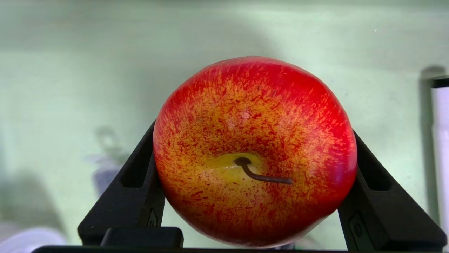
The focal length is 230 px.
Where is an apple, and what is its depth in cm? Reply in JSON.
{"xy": [254, 139], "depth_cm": 7.0}
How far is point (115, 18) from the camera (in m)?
0.161
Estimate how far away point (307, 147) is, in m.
0.069
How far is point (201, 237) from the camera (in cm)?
18.9
